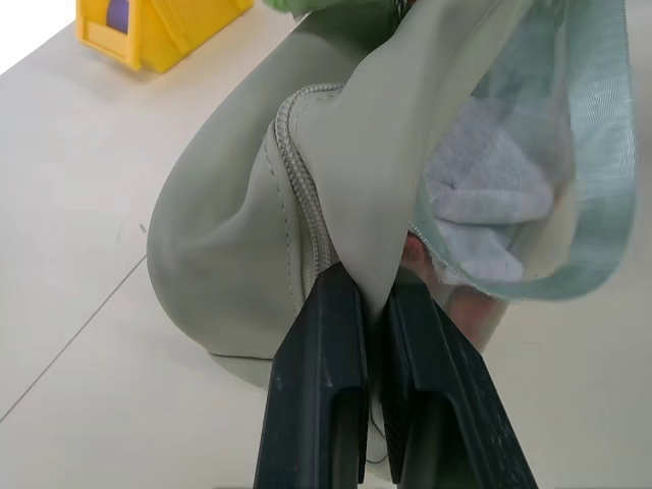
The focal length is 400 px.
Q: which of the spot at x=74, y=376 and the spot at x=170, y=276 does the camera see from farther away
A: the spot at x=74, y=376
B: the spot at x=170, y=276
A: A
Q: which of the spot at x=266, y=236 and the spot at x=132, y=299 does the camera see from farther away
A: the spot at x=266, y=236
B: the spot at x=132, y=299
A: B
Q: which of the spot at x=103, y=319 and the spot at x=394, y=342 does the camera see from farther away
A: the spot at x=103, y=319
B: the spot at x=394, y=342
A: A
